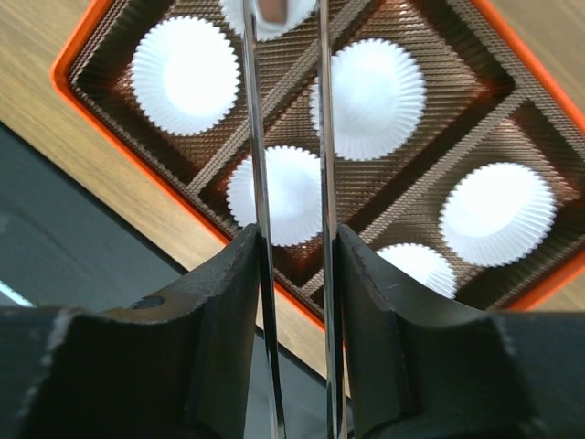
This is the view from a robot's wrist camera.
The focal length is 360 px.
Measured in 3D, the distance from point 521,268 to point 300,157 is 170 mm.
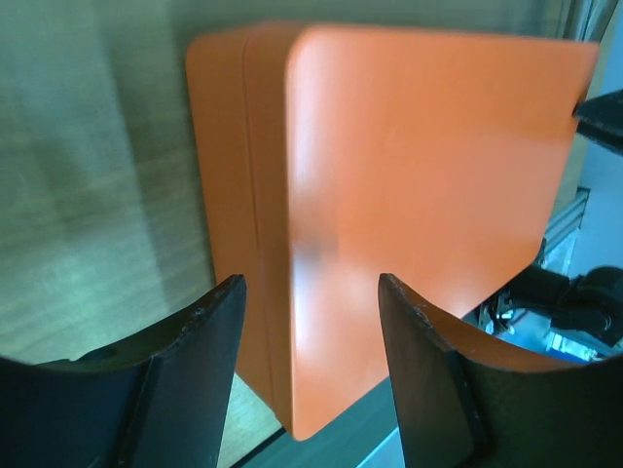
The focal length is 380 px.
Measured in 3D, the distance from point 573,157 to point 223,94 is 633 mm.
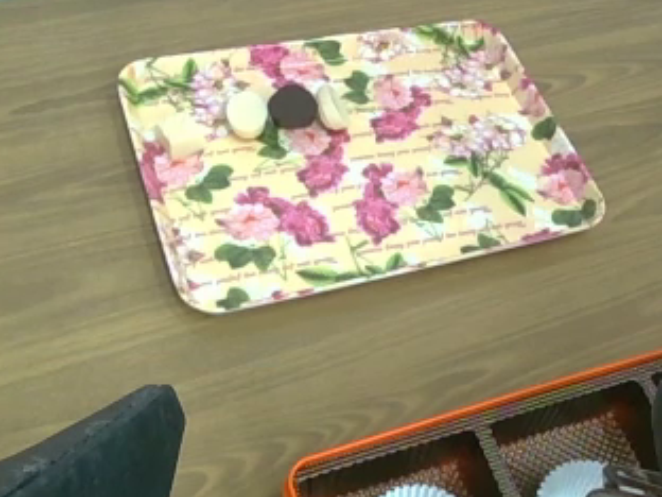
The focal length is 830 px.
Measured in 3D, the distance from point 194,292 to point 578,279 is 247 mm.
